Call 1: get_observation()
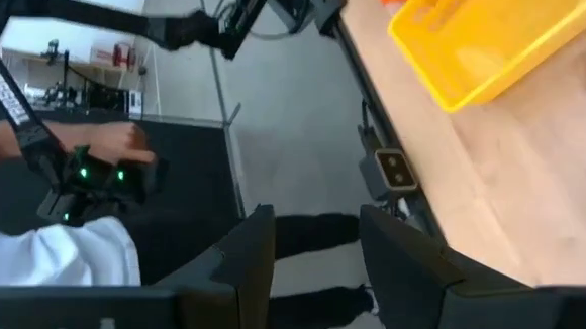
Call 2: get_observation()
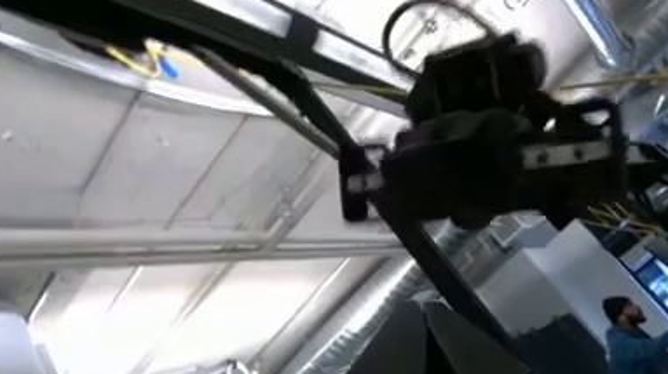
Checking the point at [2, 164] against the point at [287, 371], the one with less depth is the point at [2, 164].
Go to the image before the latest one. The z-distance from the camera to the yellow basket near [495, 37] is 285 millimeters.
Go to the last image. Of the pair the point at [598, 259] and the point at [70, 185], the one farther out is the point at [598, 259].
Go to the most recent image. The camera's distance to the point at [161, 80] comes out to 2773 millimeters.
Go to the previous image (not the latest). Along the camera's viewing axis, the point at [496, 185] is 282 millimeters out.
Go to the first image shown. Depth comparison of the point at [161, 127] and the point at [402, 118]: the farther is the point at [161, 127].
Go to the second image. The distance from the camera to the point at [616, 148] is 296 millimeters.
